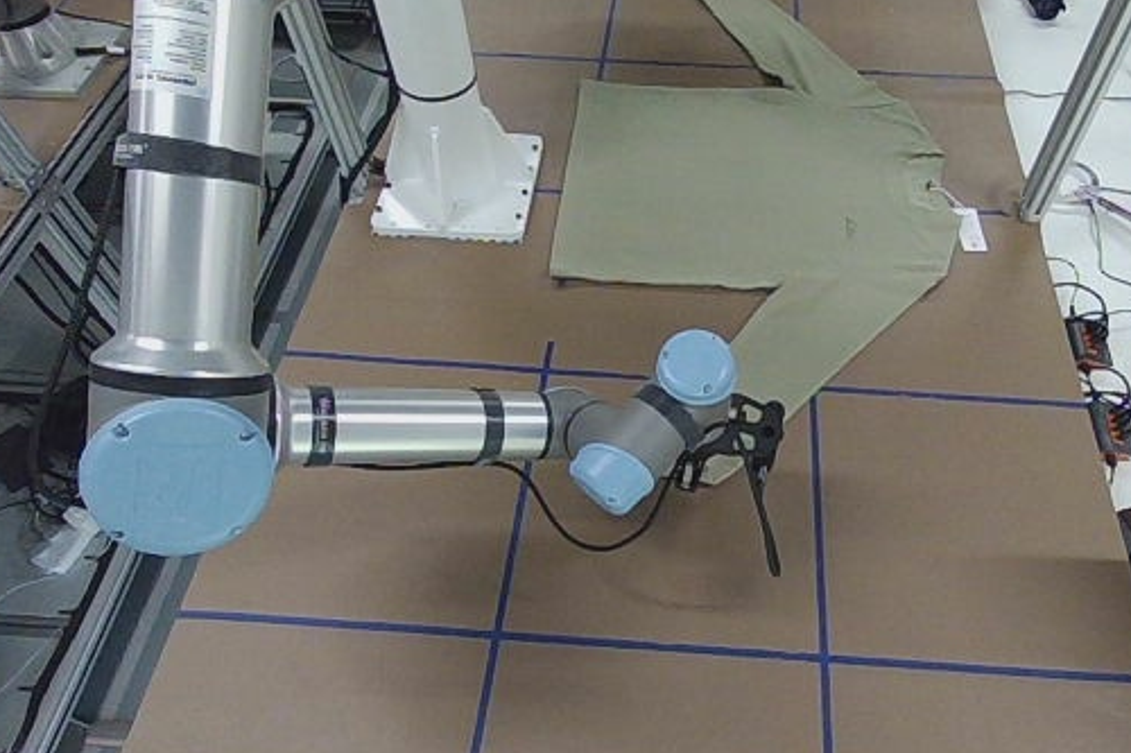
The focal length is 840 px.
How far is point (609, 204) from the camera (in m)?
1.456
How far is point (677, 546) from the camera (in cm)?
108.9
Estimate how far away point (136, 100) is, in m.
0.554
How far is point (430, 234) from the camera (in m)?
1.406
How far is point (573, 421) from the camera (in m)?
0.872
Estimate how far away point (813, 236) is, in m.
1.418
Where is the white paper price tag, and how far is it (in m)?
(971, 234), 1.419 m
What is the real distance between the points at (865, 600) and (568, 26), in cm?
135.6
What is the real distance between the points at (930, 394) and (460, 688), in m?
0.766
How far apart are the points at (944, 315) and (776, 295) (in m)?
0.266
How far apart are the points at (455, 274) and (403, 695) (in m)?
0.671
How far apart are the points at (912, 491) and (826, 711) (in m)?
0.330
